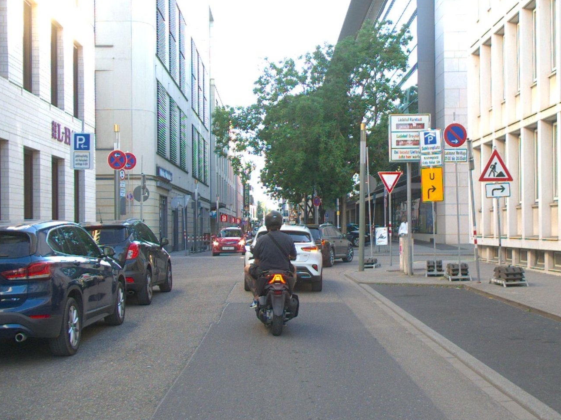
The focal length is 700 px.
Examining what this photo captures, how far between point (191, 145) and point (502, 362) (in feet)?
167

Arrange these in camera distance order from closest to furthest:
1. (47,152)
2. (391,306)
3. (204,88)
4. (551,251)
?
(391,306), (551,251), (47,152), (204,88)

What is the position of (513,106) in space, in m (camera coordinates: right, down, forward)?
(6.99, -2.97, 20.77)

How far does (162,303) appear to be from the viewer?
560 inches

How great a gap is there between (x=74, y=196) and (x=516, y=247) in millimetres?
14481

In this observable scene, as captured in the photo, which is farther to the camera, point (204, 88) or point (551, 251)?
point (204, 88)

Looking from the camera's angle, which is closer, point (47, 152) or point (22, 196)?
point (22, 196)

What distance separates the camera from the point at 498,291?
46.0 ft

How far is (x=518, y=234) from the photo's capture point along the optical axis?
20459 millimetres

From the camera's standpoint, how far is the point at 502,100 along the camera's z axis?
22.1 metres

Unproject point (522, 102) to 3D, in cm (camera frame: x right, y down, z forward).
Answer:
(683, -290, 1953)

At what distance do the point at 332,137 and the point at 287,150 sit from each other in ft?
14.4

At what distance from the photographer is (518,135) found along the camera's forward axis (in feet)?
67.9

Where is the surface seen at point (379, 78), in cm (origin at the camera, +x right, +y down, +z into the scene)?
(645, -815, 4550)

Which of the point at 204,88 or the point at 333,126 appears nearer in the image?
the point at 333,126

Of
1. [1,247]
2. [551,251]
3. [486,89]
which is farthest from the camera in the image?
[486,89]

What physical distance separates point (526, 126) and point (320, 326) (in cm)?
1139

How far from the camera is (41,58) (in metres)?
20.9

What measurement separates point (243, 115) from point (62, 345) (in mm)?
34691

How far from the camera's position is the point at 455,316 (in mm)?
11483

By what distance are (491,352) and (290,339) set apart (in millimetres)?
2652

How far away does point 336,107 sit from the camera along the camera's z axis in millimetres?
38620

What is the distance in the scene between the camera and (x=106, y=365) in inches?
310
